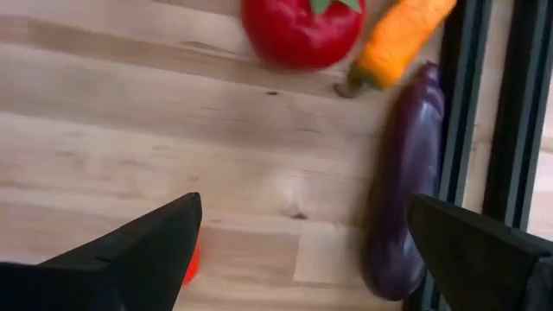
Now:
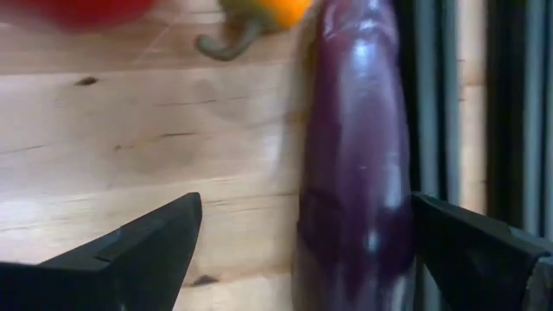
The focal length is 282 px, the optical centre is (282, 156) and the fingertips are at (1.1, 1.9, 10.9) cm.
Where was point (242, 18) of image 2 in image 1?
[361, 79]
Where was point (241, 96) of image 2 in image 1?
[347, 118]
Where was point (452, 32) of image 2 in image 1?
[472, 109]
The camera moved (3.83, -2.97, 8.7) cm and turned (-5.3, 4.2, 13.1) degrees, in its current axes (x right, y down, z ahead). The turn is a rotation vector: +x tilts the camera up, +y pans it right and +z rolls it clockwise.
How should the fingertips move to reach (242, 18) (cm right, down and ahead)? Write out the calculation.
Match in image 1: (361, 79)
Lens distortion: small
With the camera's turn undone = (361, 79) rotated by (5.3, -4.2, -13.1) degrees = (319, 38)
Disparity in x = 319 - 242 = 77 px
Pixels from centre = 319 - 282 = 37 px
Depth = (focal length · move right - pixels from centre · move ahead) / disparity = (282 · 3.83 - 37 · 8.7) / 77 = (1080.06 - 321.9) / 77 = 758.16 / 77 = 9.8 cm
Right of the camera = (x - centre x) · depth / focal length = (242 - 282) · 9.8 / 282 = -1.4 cm
Down from the camera = (y - centre y) · depth / focal length = (18 - 156) · 9.8 / 282 = -4.8 cm
From the fingertips = (right, down, depth) - fingertips = (-1.4, -4.8, 9.8) - (1.1, 1.9, 10.9) = (-2.5, -6.7, -1.1) cm
Is that point where the fingertips would close? no
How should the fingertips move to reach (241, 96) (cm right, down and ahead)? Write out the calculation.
Match in image 1: (347, 118)
Lens distortion: small
With the camera's turn undone = (347, 118) rotated by (5.3, -4.2, -13.1) degrees = (313, 80)
Disparity in x = 313 - 241 = 72 px
Pixels from centre = 313 - 282 = 31 px
Depth = (focal length · move right - pixels from centre · move ahead) / disparity = (282 · 3.83 - 31 · 8.7) / 72 = (1080.06 - 269.7) / 72 = 810.36 / 72 = 11.3 cm
Right of the camera = (x - centre x) · depth / focal length = (241 - 282) · 11.3 / 282 = -1.6 cm
Down from the camera = (y - centre y) · depth / focal length = (96 - 156) · 11.3 / 282 = -2.4 cm
From the fingertips = (right, down, depth) - fingertips = (-1.6, -2.4, 11.3) - (1.1, 1.9, 10.9) = (-2.7, -4.3, 0.4) cm
Is that point where the fingertips would close? no
